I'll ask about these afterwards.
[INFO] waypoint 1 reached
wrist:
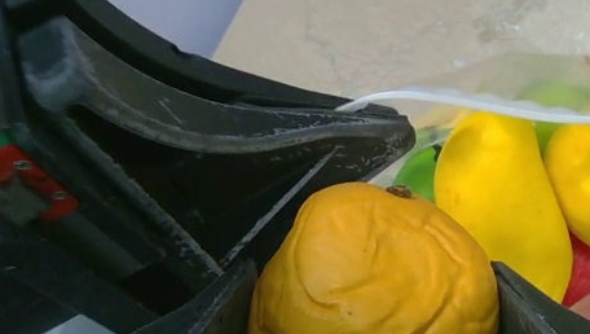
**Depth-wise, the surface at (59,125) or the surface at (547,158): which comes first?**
the surface at (59,125)

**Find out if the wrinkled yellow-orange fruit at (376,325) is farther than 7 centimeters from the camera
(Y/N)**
Y

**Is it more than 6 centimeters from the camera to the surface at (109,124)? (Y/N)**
Y

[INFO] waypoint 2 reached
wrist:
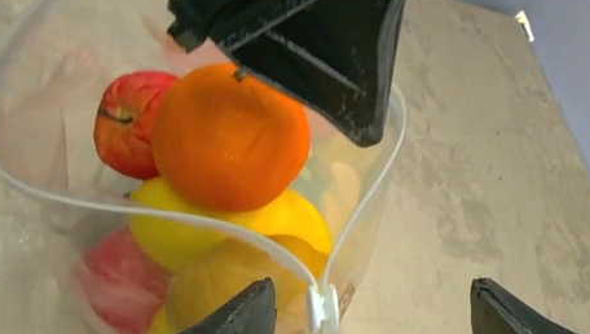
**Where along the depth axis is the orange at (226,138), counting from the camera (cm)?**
about 25.9 centimeters

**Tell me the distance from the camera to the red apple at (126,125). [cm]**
about 32.0 centimeters

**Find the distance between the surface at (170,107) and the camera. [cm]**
about 27.2 centimeters

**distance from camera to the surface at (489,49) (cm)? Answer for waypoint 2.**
about 75.5 centimeters

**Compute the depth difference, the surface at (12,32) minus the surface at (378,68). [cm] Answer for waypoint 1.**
about -35.7 centimeters

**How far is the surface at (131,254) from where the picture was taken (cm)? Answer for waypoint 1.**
about 13.2 centimeters

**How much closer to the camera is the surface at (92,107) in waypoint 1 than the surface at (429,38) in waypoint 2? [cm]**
58.7 centimeters

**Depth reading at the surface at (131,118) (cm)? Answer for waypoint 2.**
about 31.9 centimeters

